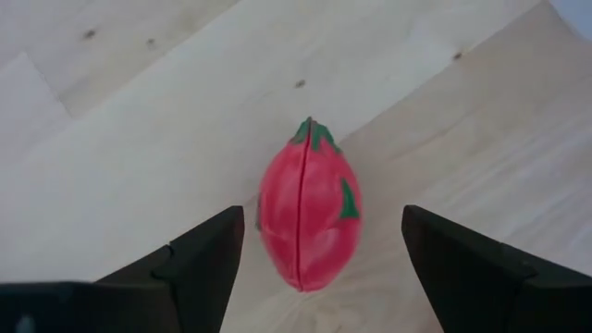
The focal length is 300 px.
> Please report the distance between the lens and the red strawberry.
1) 5 in
2) 3 in
1)
> Is the width of the red strawberry above 3 in?
1) Yes
2) No
2)
